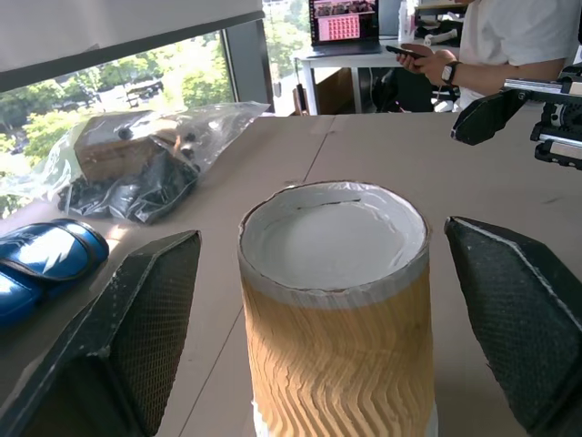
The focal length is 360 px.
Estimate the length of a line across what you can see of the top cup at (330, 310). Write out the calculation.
Real size: about 5.1 cm
Edge pixels: (245, 315), (431, 306)
Size in the image = sqrt((431 - 245)^2 + (315 - 306)^2) = 186 px
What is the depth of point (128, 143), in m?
0.486
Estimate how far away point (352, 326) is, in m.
0.085
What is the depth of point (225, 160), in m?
0.585
